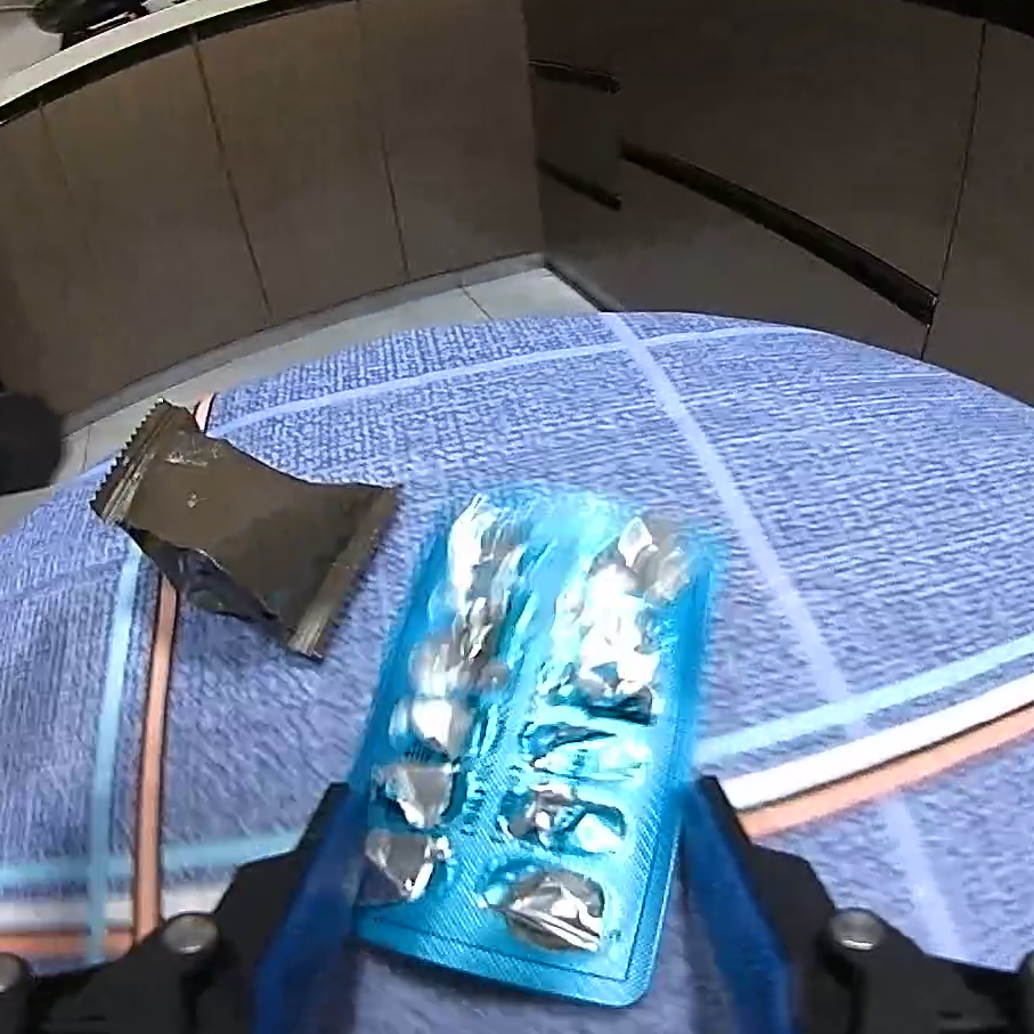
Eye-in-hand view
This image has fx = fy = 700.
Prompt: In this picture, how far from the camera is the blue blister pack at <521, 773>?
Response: 11.8 cm

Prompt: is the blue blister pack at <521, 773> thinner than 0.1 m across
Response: Yep

